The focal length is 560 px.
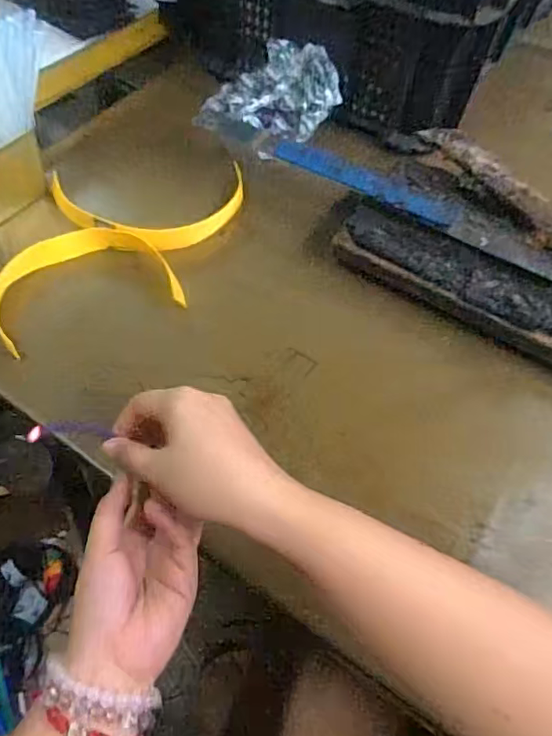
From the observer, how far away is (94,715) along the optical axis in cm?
28.3

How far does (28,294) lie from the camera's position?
1.732 ft

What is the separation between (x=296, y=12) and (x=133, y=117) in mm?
249

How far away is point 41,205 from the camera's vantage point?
24.13 inches

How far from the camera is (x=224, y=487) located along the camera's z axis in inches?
11.81

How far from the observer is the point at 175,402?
1.044 feet

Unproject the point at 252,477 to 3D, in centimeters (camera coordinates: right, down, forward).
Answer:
(-1.5, 5.9, 30.1)

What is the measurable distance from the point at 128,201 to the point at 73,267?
18.4cm

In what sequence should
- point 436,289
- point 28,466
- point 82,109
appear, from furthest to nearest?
point 28,466, point 82,109, point 436,289

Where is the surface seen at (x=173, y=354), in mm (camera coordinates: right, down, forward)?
(-113, -15, 586)

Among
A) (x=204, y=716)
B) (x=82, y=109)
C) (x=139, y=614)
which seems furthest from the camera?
(x=82, y=109)

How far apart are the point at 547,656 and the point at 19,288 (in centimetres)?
49.8

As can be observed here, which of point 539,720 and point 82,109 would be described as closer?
point 539,720

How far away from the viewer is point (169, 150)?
74.3 centimetres

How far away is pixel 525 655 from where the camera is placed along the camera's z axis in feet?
0.870

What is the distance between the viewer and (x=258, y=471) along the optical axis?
30.2 cm

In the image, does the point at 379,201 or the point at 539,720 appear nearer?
the point at 539,720

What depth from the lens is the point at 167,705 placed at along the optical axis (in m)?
0.434

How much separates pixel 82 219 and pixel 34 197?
73 mm

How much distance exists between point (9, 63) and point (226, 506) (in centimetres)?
46.5

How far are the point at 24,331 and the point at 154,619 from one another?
33.2 centimetres

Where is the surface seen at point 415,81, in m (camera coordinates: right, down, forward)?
(0.152, -0.328, 0.664)

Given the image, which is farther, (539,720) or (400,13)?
(400,13)
